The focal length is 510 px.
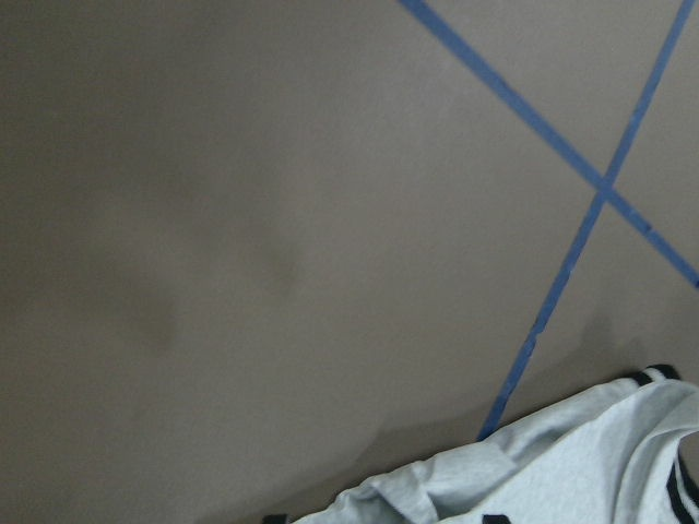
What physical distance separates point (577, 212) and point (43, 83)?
0.28 meters

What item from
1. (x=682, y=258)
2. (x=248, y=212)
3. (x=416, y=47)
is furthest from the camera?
(x=682, y=258)

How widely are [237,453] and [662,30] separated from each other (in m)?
0.35

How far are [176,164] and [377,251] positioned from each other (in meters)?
0.10

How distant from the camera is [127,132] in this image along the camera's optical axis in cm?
20.0

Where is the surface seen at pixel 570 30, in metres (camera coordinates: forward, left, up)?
(0.289, -0.126, 0.134)

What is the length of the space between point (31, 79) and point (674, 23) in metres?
0.36

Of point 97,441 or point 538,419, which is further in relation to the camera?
point 538,419

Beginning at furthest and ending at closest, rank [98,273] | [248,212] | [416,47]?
[416,47]
[248,212]
[98,273]

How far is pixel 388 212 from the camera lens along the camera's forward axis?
0.842 feet

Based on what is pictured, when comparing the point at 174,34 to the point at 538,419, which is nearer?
the point at 174,34

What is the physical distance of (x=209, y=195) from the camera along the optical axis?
21.5 cm

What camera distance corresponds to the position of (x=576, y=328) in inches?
12.89

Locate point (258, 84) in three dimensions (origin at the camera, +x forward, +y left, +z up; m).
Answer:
(0.219, 0.040, 0.078)

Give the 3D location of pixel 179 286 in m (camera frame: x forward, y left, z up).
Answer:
(0.216, 0.072, -0.009)

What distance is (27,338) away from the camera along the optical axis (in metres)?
0.20

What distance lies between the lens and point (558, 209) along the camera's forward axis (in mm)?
307

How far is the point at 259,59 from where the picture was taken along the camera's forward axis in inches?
8.59

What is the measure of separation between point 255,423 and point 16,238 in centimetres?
12.7

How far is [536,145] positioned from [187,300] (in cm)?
21.0

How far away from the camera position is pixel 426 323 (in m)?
0.28

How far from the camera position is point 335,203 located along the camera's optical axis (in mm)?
242

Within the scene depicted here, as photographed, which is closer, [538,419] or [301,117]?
[301,117]
